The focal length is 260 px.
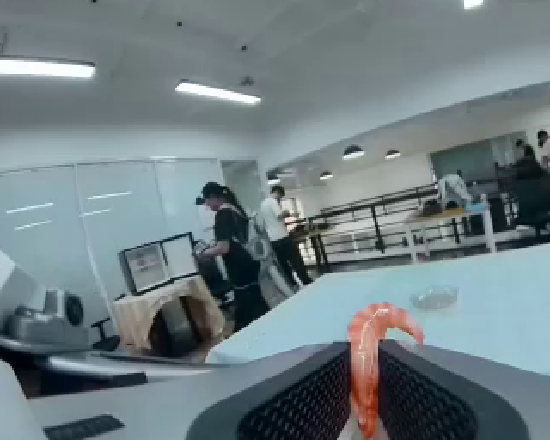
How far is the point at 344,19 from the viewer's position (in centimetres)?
295.1

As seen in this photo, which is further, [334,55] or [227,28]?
[334,55]

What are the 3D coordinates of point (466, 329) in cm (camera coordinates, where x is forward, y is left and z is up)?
(49.0, -44.5, -28.1)

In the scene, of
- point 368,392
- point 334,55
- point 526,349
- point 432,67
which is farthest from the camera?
point 334,55

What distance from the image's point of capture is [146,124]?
11.997 feet

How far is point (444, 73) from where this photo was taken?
8.879ft

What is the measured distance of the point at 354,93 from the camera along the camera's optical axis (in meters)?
3.65

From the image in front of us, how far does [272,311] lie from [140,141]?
3411 mm

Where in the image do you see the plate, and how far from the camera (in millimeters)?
(432, 296), 705 millimeters

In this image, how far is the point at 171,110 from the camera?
389.5 cm

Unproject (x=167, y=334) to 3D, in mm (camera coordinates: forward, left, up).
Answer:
(2999, 1289, -1281)

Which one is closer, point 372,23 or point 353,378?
point 353,378

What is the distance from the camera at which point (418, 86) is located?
9.795 ft

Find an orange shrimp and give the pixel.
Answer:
[366,366]

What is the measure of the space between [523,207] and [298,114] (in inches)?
149.56

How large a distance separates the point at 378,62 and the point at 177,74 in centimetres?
296.0

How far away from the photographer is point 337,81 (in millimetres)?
3799

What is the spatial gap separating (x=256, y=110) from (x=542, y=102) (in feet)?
18.71

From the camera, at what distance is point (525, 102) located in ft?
10.48
